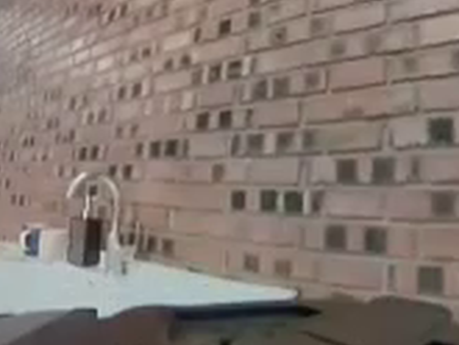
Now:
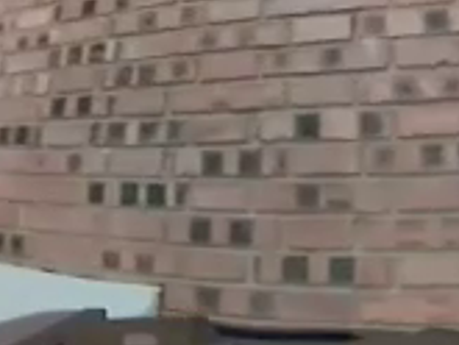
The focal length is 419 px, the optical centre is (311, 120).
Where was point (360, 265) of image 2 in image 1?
out of view
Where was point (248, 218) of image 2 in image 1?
[383, 225]
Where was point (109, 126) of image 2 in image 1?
[249, 137]
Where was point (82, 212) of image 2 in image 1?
[225, 218]
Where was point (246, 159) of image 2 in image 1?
[379, 167]
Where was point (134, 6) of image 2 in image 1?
[266, 23]
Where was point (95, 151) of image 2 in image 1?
[237, 161]
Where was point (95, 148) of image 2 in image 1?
[237, 159]
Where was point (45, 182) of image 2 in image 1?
[192, 190]
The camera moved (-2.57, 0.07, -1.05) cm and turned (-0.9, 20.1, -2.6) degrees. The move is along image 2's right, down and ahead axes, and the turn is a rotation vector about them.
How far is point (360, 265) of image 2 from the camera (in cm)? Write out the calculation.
In image 1: out of view, so can't triangulate
Depth by eye ≈ 64.9 cm
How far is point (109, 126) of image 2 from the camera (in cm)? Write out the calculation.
In image 1: (249, 137)
Lens distortion: too large to triangulate
Depth by eye ≈ 79.6 cm
